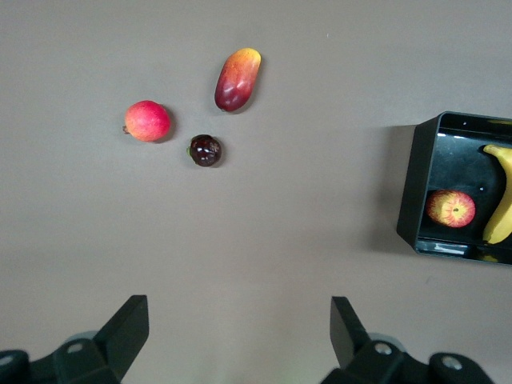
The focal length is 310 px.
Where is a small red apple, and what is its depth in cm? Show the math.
Pixel: (450, 208)
Endpoints: (450, 190), (450, 226)
Size in pixels = 226 - 190 = 36 px
Physical size ~ 6.7 cm
Distance = focal length * physical size / size in pixels = 310 * 6.7 / 36 = 57.7 cm
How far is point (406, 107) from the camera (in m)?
0.594
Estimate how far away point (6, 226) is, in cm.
65.8
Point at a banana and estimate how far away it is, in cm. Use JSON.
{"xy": [498, 228], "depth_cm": 58.0}
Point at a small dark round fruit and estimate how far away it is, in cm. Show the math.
Pixel: (205, 151)
Endpoints: (192, 138), (216, 162)
Size in pixels = sqrt((216 - 192)**2 + (162 - 138)**2) = 34 px
Physical size ~ 6.2 cm
Distance = focal length * physical size / size in pixels = 310 * 6.2 / 34 = 56.5 cm
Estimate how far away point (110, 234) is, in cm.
65.2
